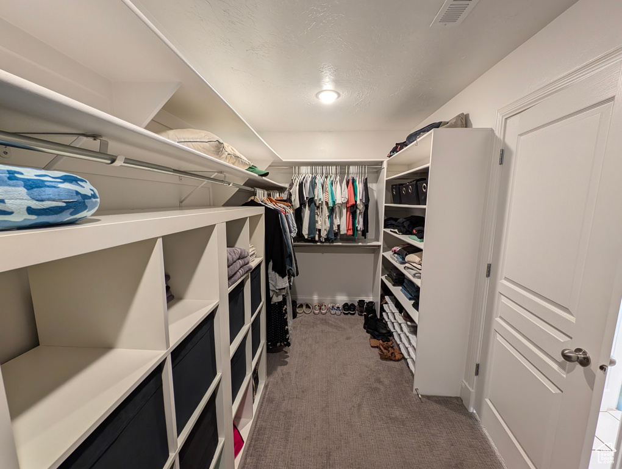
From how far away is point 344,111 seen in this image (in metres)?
2.35

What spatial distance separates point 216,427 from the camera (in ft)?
3.72

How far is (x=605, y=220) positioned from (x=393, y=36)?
1293mm

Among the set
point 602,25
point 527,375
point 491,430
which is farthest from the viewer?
point 491,430

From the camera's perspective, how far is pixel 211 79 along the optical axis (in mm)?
1756

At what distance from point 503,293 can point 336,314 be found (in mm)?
2096

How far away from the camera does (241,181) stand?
6.68ft

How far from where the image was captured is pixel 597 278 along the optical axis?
3.14ft

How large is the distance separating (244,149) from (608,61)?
2136 mm

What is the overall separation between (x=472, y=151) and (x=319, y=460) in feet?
7.16

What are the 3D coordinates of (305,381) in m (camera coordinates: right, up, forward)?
(-0.05, -1.27, 2.04)

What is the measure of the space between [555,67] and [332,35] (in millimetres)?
1128

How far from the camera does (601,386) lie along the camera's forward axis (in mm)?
932

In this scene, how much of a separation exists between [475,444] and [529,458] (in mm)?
327

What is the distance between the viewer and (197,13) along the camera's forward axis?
1137mm

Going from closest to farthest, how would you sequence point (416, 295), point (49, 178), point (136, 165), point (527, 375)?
point (49, 178), point (136, 165), point (527, 375), point (416, 295)

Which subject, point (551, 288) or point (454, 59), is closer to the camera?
point (551, 288)

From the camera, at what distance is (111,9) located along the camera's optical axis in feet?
1.93

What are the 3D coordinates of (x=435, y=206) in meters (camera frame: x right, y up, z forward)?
(0.87, 0.20, 1.67)

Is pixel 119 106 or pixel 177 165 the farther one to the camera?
pixel 177 165

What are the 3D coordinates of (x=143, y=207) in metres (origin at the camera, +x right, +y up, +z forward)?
(-0.83, 0.13, 1.17)

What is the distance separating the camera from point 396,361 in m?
2.29

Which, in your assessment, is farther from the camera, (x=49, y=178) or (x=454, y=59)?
(x=454, y=59)
